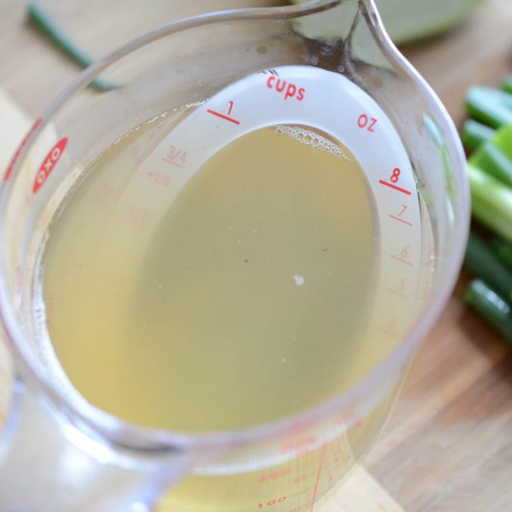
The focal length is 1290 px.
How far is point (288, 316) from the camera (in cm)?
27.5
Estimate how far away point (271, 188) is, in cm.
29.1
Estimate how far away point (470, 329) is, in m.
0.373
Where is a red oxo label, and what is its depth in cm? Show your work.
Pixel: (49, 163)
Opposite edges: (34, 192), (66, 137)
Size in the image = √((66 − 34)² + (192 − 137)²) = 64 px
True size ≈ 1.3 cm
Depth = focal length × true size / size in the image = 1290 × 1.3 / 64 = 26.2 cm
